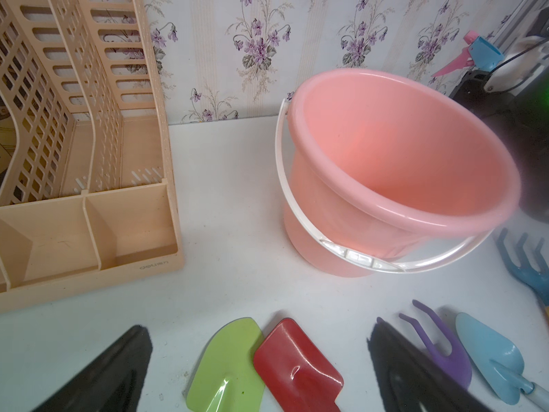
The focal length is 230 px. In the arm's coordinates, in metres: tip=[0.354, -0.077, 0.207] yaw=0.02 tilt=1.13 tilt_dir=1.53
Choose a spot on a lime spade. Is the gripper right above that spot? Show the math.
Lime spade: pixel (225, 359)
Where the gripper would land: (240, 371)
Offset right in the image ≈ -0.017 m
Offset up in the image ≈ 0.010 m
Image right, in the arm's axes = (cos(yaw), sin(yaw)) = (cos(0.02), sin(0.02)) = (1.000, 0.020)
Image up, in the arm's axes = (-sin(yaw), cos(yaw)) = (-0.020, 1.000)
Move = offset right · image right + offset up · image up = -0.017 · (1.000, 0.020) + 0.010 · (-0.020, 1.000) = (-0.017, 0.010) m
Goal = tip + move = (0.354, -0.077) + (-0.017, 0.010) = (0.337, -0.067) m
Distance to move = √((-0.017)² + 0.010²) = 0.01972 m
Lined up (within 0.02 m)? 0.01972 < 0.02, so yes
